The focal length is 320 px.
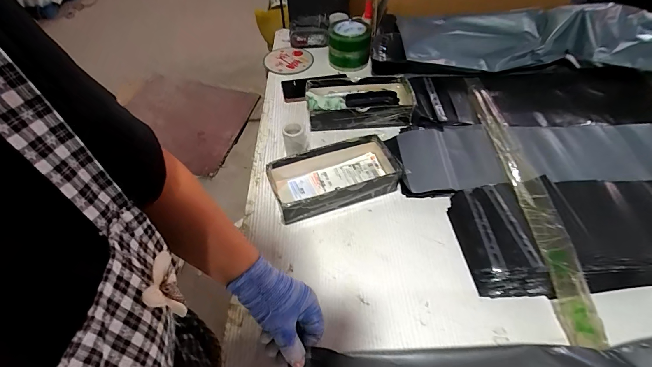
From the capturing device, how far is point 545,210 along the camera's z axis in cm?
51.3

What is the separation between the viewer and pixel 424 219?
1.781 ft

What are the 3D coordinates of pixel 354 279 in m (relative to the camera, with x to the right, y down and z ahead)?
(0.042, 0.143, 0.474)

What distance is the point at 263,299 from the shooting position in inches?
14.14

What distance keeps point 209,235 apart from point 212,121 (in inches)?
71.51

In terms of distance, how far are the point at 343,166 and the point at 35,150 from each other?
1.538 ft

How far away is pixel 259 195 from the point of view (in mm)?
578

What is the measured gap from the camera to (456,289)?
465 millimetres

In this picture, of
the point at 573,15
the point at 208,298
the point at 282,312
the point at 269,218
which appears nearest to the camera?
the point at 282,312

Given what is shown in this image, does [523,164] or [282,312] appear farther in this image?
[523,164]

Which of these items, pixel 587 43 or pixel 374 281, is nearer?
pixel 374 281

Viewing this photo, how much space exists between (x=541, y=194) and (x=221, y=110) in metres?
1.894

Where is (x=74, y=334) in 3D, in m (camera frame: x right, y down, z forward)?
(-0.140, 0.084, 0.178)

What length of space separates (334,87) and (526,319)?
0.549 m

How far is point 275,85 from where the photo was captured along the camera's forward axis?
0.779 m

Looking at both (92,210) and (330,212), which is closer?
(92,210)

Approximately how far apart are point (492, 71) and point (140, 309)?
84.7 centimetres

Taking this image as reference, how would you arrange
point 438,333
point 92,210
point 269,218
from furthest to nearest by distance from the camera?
point 269,218 → point 438,333 → point 92,210

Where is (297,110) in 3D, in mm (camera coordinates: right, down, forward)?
(-64, -164, 719)

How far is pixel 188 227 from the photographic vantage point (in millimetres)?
382

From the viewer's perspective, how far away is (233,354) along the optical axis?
413 mm

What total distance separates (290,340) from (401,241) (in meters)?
0.238

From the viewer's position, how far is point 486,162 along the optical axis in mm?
603
